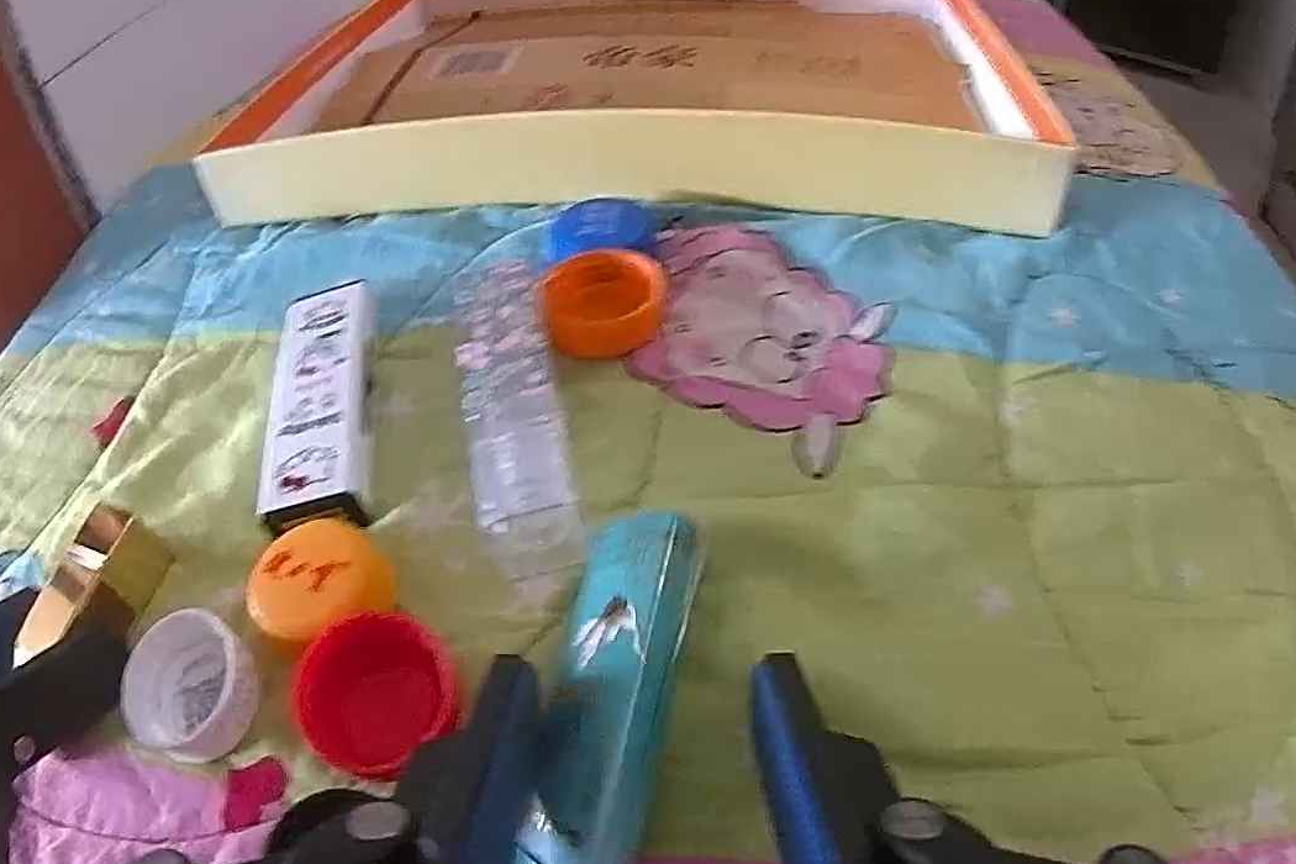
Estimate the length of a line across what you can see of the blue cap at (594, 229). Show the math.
Physical span: about 3.1 cm
Edge pixels: (545, 237), (656, 220)
Apparent span = sqrt((656 - 545)^2 + (237 - 220)^2) = 112 px
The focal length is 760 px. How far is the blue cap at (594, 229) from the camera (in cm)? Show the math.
Distance = focal length * physical span / apparent span = 760 * 3.1 / 112 = 21.0 cm
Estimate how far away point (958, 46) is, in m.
0.30
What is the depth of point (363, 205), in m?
0.24
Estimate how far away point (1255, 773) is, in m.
0.11
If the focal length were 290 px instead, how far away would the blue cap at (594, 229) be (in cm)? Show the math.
Distance = focal length * physical span / apparent span = 290 * 3.1 / 112 = 8.0 cm
